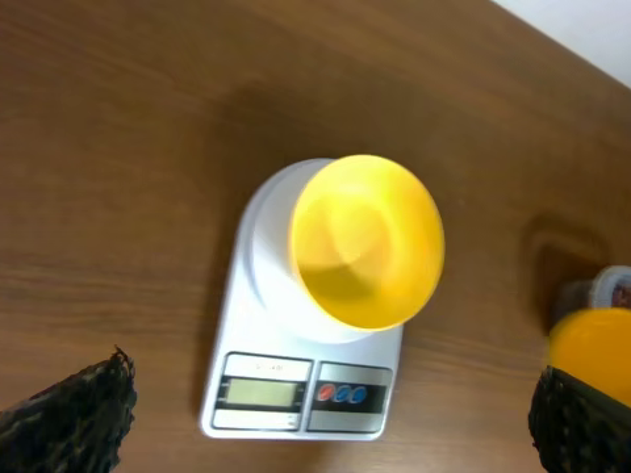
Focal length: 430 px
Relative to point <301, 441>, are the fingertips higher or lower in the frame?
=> Higher.
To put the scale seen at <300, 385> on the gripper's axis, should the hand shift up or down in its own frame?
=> Down.
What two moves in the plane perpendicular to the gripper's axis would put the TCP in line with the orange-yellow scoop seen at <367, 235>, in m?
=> Right: 0.022 m and down: 0.076 m.
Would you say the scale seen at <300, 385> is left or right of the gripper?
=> Left.
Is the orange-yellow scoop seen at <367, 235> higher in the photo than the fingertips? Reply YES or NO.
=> YES.
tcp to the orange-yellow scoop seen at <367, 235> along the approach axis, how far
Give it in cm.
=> About 23.4 cm.
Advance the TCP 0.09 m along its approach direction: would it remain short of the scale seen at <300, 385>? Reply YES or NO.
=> YES.
